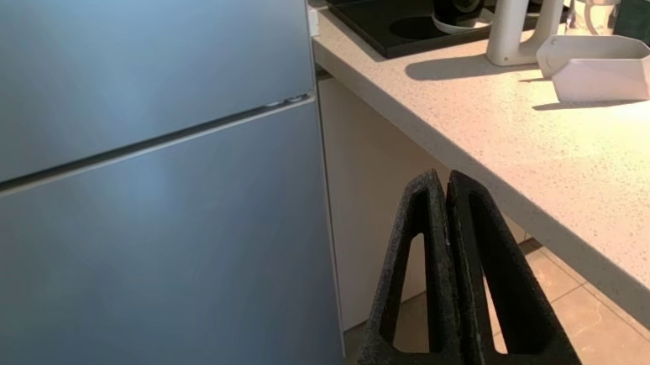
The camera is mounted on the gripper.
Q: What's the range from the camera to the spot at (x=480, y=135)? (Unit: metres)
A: I'd say 0.640 metres.
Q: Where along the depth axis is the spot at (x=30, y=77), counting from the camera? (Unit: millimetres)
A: Approximately 665 millimetres.
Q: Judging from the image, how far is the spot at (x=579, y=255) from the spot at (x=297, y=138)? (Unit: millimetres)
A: I get 500 millimetres.
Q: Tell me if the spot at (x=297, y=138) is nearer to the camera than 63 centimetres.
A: No.
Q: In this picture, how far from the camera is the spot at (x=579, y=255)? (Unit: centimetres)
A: Somewhere near 48.8 centimetres.
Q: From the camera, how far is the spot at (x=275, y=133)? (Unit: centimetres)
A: Roughly 85.6 centimetres from the viewpoint.
